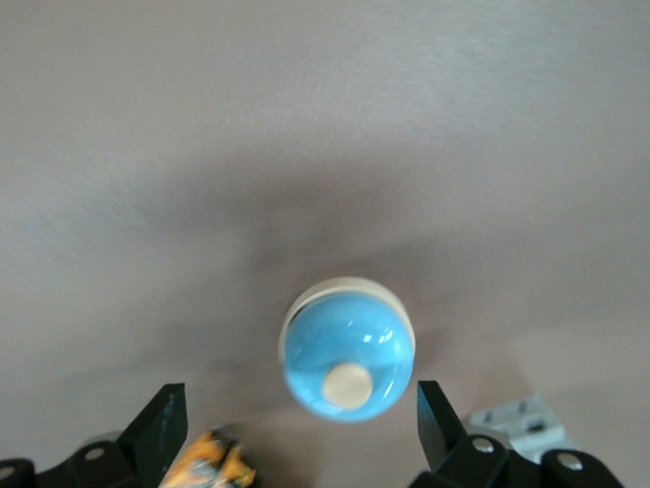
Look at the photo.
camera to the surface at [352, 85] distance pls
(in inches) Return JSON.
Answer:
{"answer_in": 6.5}
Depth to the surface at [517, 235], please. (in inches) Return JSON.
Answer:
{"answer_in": 7.0}
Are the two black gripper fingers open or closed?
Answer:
Open, with a gap between them.
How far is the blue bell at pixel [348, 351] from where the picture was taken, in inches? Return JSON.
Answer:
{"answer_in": 6.1}
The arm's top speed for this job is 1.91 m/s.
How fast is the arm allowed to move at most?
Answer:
The arm may move at up to 1.91 m/s.
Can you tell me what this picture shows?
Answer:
A gripper's black fingers point at a plain greyish surface holding a shiny blue dome with a cream rim and centre, with an orange-and-black item and a pale object partly in view at the bottom.
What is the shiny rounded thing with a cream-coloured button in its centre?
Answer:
It looks like a blue call bell with a cream base and button.
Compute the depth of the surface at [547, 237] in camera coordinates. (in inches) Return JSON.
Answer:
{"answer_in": 7.0}
